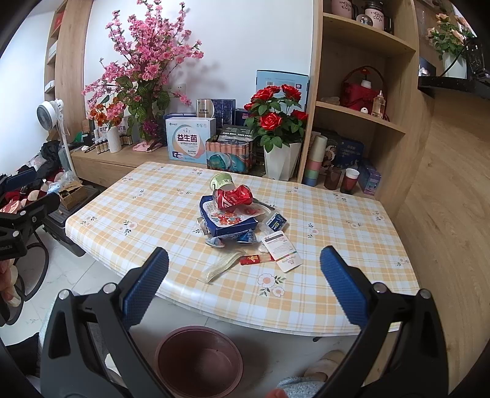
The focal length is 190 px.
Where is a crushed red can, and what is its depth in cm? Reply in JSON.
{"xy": [234, 197], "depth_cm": 51.6}
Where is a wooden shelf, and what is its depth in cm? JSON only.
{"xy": [352, 112], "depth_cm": 56.4}
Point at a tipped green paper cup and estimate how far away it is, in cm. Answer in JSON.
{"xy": [220, 181], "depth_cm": 61.6}
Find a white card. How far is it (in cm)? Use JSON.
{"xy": [282, 249], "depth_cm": 44.9}
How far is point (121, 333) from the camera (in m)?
0.042
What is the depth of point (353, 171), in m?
0.736
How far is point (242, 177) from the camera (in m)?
0.797
